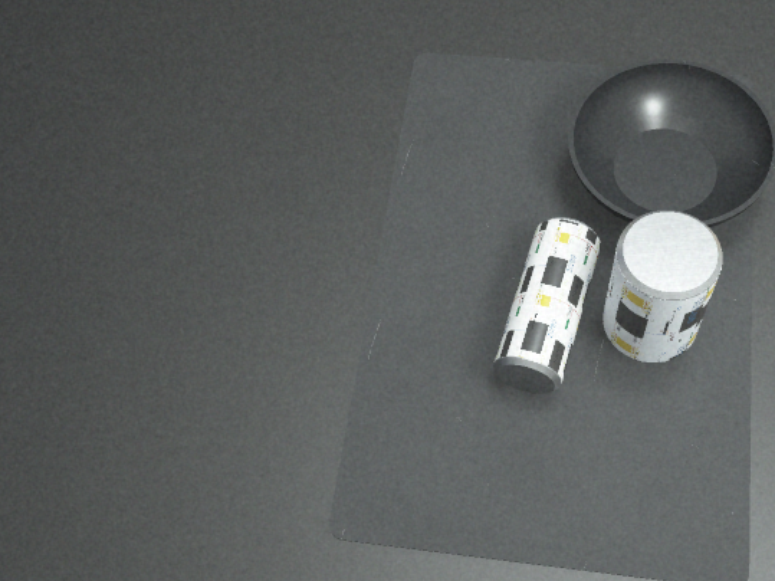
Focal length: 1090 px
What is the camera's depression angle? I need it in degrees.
60°.
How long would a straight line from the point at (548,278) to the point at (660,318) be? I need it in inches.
4 inches.
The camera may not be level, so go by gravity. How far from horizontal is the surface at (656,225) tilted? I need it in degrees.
0°.
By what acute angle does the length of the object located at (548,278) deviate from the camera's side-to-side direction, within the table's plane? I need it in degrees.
72°.
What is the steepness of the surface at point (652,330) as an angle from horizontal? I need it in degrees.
90°.
